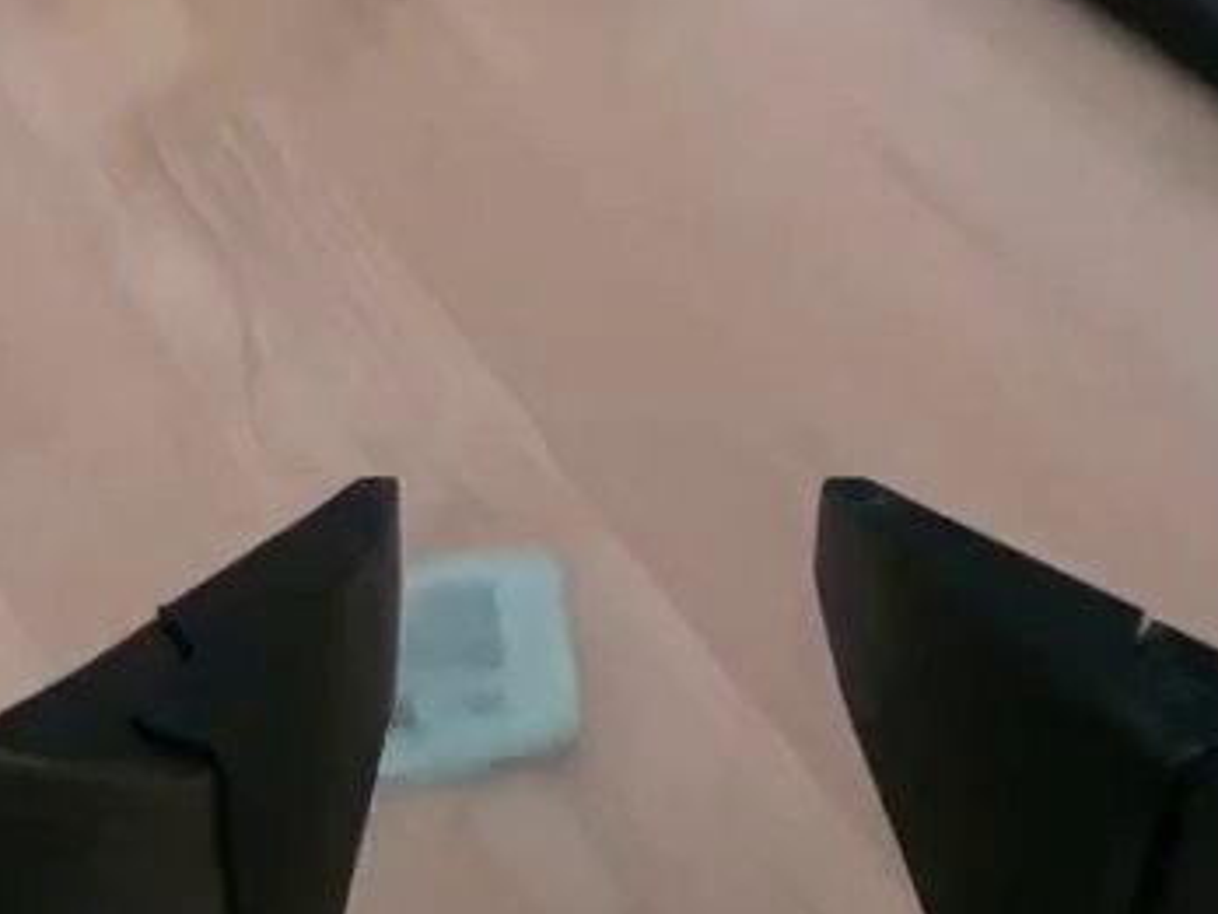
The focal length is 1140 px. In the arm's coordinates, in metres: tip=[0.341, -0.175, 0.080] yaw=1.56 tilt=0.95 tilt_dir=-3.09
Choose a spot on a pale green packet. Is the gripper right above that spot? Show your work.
Pale green packet: at (484, 709)
Going straight down, the gripper lands at: (607, 728)
Gap right in the picture: about -0.018 m
Gap up in the picture: about 0.003 m
Picture right, in the arm's axes = (cos(yaw), sin(yaw)) = (cos(1.56), sin(1.56)) = (0.011, 1.000)
Picture up, in the arm's axes = (-sin(yaw), cos(yaw)) = (-1.000, 0.011)
Move = gap right * picture right + gap up * picture up = -0.018 * (0.011, 1.000) + 0.003 * (-1.000, 0.011) = (-0.003, -0.018) m
Goal = tip + move = (0.341, -0.175) + (-0.003, -0.018) = (0.338, -0.193) m
Distance to move = sqrt((-0.003)^2 + (-0.018)^2) = 0.018 m
Lined up (within 0.02 m)? 0.018 < 0.02, so yes
